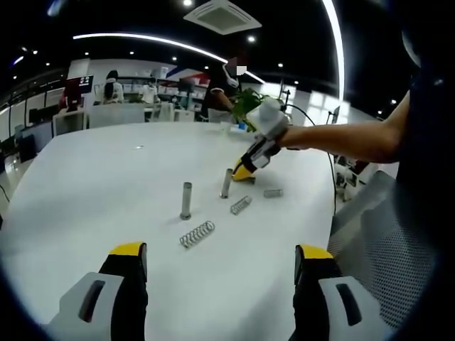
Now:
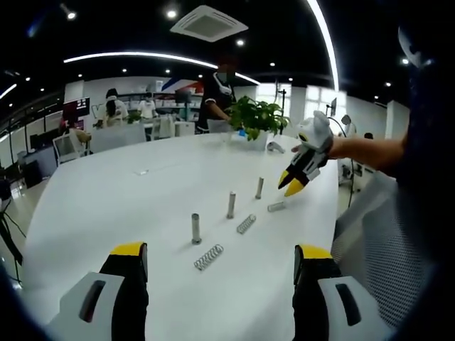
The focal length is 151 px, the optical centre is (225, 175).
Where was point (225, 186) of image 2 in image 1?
[220, 167]
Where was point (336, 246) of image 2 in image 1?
[334, 241]
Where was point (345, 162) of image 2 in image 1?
[339, 169]
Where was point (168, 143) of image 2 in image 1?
[167, 126]
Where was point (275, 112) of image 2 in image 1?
hidden
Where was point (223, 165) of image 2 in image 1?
[220, 150]
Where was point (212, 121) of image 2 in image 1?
[213, 111]
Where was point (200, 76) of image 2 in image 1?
[206, 67]
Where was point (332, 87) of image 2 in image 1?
[336, 96]
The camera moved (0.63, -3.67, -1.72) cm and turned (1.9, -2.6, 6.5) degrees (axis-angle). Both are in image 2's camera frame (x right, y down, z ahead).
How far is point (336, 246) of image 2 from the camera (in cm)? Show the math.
In image 1: (334, 241)
Lens distortion: too large to triangulate
Depth by eye ≈ 24.4 cm
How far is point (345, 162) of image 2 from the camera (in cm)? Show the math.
In image 1: (339, 169)
Lens distortion: too large to triangulate
Depth by eye ≈ 235.7 cm
